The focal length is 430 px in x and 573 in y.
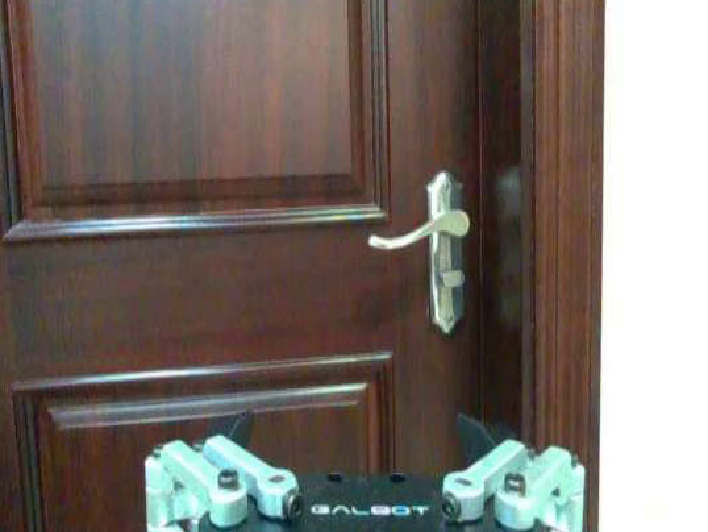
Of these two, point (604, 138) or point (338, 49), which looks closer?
point (604, 138)

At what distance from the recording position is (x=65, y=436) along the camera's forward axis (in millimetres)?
496

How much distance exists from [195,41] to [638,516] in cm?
64.9

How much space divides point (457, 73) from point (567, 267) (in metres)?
0.223

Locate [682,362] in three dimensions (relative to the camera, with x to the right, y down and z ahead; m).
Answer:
(0.358, 0.080, 0.477)

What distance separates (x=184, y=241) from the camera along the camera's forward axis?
50.7 centimetres

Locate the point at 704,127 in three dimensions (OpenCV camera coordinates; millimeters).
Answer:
(368, -109, 467)

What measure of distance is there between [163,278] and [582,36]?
49.4 cm

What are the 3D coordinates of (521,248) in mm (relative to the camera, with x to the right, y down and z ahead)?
(177, -14, 460)

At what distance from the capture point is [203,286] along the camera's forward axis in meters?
0.512

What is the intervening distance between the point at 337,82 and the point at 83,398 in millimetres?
421

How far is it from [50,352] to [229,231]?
0.238 metres

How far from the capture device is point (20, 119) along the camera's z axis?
18.75 inches

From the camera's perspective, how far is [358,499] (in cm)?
13.1

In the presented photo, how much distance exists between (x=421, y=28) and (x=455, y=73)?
0.059 m

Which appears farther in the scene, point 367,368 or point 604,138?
point 367,368

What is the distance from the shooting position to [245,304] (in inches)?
20.47

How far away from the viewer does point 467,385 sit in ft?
1.829

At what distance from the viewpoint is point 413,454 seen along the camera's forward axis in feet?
1.821

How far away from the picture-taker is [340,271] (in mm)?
533
